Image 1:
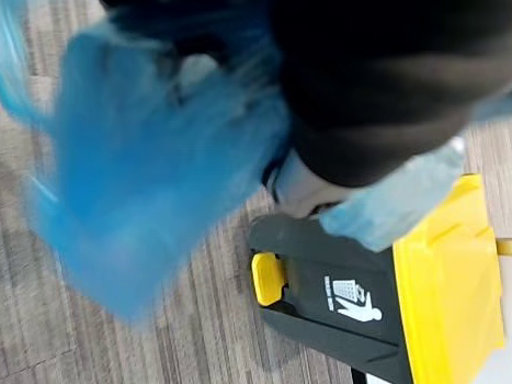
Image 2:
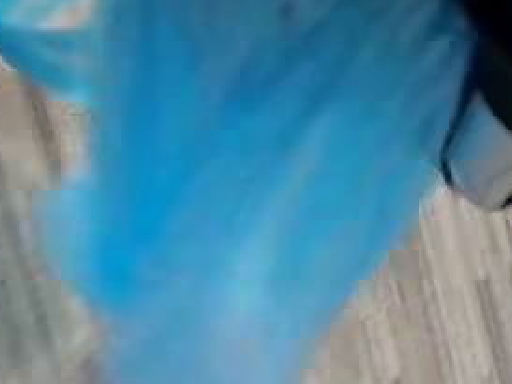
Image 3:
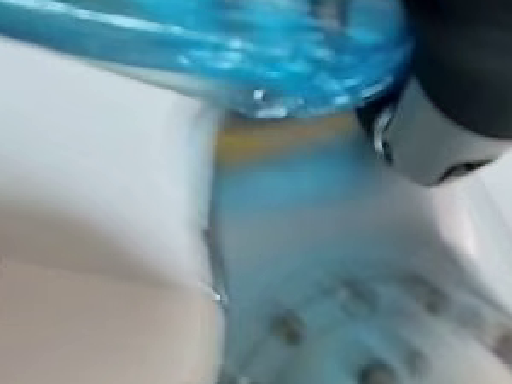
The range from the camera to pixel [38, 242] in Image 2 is 0.60 meters.
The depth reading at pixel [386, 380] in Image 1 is 0.56 meters.
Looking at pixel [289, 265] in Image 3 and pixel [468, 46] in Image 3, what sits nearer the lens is pixel [468, 46] in Image 3.
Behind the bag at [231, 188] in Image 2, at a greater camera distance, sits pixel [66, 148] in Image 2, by 0.49 meters.
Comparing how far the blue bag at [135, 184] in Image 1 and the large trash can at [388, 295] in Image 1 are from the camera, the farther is the large trash can.
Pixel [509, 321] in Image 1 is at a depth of 0.73 meters.
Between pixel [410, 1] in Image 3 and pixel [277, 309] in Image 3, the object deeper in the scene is pixel [277, 309] in Image 3.
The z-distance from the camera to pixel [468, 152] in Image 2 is 0.09 meters.
